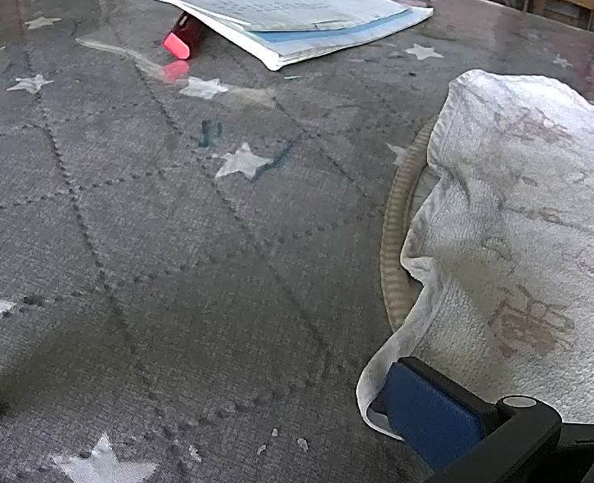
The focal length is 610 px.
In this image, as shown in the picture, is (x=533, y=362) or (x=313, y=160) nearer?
(x=533, y=362)

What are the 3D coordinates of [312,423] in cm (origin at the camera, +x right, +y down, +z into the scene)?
(0.5, 4.6, 15.2)

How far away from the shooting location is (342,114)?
28.7 cm

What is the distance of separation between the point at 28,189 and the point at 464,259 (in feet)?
0.532

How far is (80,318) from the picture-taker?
0.168 metres

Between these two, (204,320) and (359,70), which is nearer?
(204,320)

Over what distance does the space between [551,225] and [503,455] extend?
17.5cm

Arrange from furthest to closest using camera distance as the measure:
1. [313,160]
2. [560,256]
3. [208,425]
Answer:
1. [313,160]
2. [560,256]
3. [208,425]

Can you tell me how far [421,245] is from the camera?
8.45 inches

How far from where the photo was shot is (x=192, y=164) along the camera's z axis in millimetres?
237

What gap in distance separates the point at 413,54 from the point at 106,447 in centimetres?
30.2

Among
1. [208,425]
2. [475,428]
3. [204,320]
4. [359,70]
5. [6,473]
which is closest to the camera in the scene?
[475,428]

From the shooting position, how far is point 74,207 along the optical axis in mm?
209

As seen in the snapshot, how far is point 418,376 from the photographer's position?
12.4 cm

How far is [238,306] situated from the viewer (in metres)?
0.181

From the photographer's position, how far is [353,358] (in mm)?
171

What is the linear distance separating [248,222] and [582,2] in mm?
1849

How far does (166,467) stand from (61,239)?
0.093 m

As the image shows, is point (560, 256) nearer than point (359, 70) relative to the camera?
Yes

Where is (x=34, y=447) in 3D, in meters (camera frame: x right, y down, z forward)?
(-0.062, 0.051, 0.133)

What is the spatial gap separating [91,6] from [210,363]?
0.311 m

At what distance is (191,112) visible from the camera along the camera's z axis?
27.2 centimetres

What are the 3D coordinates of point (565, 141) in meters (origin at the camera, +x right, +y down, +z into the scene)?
(0.144, -0.051, 0.299)
